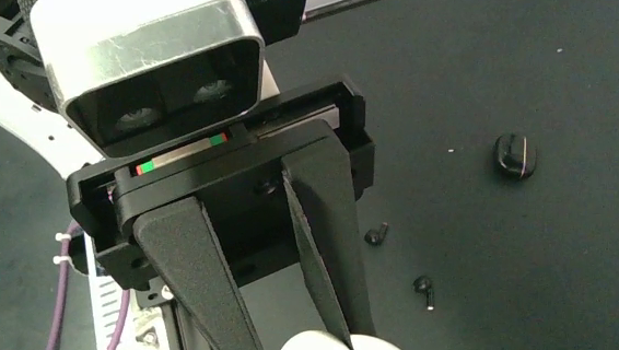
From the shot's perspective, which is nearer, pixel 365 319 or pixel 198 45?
pixel 198 45

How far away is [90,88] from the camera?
0.082m

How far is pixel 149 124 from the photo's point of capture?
107mm

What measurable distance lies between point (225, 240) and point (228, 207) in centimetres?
2.1

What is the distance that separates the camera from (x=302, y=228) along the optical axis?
13.5cm

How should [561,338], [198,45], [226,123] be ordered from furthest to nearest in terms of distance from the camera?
[561,338]
[226,123]
[198,45]

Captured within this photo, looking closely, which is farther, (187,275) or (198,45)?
(187,275)

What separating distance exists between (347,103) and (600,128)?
0.534 m

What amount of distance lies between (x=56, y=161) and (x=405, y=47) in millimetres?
468

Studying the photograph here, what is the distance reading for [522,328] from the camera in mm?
470

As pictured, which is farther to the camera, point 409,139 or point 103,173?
point 409,139

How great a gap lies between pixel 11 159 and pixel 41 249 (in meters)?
0.147

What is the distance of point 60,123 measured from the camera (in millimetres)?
377

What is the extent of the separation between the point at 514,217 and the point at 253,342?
460 mm

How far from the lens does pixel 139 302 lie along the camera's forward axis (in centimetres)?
48.4

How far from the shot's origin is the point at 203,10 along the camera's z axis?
88mm

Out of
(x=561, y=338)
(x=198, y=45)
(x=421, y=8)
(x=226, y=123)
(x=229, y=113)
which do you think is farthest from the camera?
(x=421, y=8)

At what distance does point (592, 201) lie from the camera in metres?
0.532

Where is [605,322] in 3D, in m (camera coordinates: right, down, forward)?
(0.281, 0.140, 0.470)

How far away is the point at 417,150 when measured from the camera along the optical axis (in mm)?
573

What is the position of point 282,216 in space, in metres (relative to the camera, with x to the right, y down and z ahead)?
(-0.010, 0.014, 0.168)

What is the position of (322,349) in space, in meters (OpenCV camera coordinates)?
(0.003, 0.048, 0.133)
